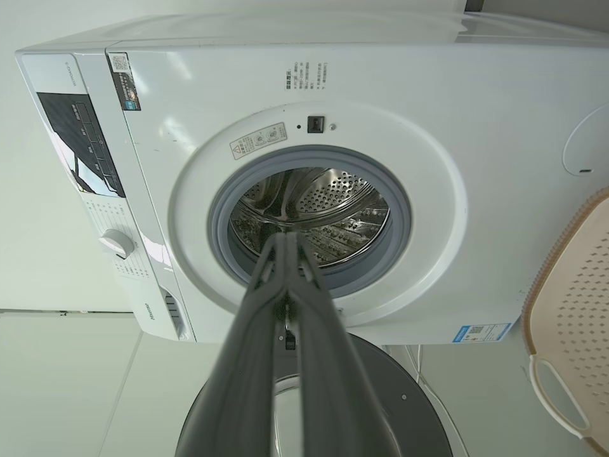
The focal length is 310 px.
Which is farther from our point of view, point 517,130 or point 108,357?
point 108,357

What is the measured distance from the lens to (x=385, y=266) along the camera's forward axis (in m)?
0.60

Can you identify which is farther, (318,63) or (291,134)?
(291,134)

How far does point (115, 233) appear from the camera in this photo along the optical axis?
50.4 centimetres

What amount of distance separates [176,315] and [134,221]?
0.809ft

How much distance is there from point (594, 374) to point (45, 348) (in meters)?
1.97

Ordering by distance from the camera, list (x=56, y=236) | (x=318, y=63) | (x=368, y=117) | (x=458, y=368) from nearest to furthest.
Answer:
(x=318, y=63) < (x=368, y=117) < (x=458, y=368) < (x=56, y=236)

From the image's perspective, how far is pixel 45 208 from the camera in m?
1.17

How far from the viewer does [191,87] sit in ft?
1.19

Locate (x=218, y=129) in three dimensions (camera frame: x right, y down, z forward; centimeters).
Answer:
(-11.2, -12.8, 39.9)

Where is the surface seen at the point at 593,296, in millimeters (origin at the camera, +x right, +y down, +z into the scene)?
(437, 102, 489)

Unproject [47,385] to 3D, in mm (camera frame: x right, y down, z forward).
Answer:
(-1098, 675, 1243)

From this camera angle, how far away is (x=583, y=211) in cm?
41.1

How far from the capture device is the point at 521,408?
735 mm

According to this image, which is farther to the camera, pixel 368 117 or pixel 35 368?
pixel 35 368

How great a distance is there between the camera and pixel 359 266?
25.43 inches

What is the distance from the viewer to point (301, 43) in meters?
0.35

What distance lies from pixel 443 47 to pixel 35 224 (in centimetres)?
155.7

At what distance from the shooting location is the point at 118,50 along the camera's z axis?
33.7 cm

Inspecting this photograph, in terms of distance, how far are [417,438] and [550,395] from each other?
0.22 m

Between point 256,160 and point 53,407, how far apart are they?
142.9cm

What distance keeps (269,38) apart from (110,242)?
401 mm

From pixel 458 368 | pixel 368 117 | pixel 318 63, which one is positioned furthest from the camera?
pixel 458 368
